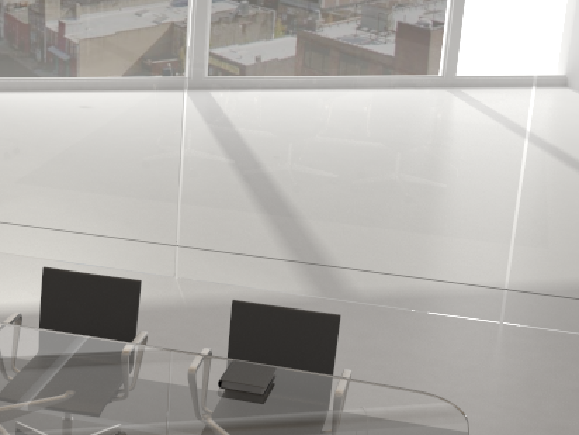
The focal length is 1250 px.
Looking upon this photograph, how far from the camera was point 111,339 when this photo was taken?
15.0ft

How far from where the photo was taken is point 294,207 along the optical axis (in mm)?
7168

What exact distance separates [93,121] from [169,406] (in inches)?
136

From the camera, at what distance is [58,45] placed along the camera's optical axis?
715 cm

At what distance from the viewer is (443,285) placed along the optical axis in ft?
23.4

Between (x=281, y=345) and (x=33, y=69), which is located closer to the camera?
(x=281, y=345)

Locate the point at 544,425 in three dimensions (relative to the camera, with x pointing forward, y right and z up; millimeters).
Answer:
(5911, 1157, -955)

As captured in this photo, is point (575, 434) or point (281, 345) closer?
point (281, 345)

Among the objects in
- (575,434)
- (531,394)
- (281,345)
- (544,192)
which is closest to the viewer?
(281,345)

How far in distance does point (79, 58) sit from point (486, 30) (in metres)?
2.27

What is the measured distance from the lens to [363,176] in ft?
23.1

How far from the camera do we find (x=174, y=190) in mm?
7269

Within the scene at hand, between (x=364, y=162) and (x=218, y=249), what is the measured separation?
39.5 inches

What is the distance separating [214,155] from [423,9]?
1415 mm

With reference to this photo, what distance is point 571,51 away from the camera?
263 inches

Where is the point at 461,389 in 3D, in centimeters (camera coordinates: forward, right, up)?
(622, 83, -84)

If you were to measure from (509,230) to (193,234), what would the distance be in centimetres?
178

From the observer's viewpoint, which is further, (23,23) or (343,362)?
(23,23)

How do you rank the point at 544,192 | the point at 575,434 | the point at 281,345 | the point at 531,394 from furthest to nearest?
the point at 544,192 → the point at 531,394 → the point at 575,434 → the point at 281,345

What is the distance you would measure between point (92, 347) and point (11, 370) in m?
0.36

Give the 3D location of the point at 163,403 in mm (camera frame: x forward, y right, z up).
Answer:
(4102, -415, -614)

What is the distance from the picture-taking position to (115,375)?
428 cm

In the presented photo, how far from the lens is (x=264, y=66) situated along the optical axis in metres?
6.98
